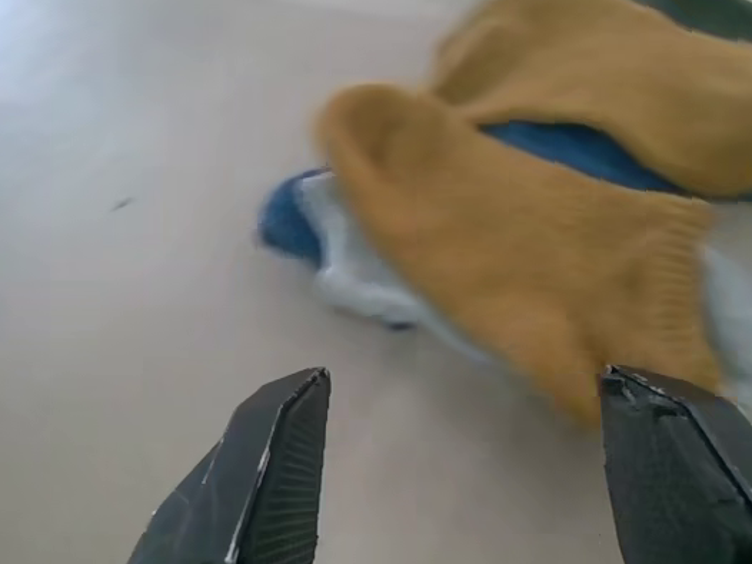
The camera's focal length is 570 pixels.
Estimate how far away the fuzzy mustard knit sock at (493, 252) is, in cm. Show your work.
Real size: about 13.2 cm
Endpoints: (345, 195), (703, 334)
Apparent size = sqrt((703 - 345)^2 + (334 - 195)^2) = 384 px
Distance from the camera = focal length * real size / apparent size = 570 * 13.2 / 384 = 19.6 cm
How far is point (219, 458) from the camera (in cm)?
6.9
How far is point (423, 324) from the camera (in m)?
0.210
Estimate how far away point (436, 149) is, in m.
0.231
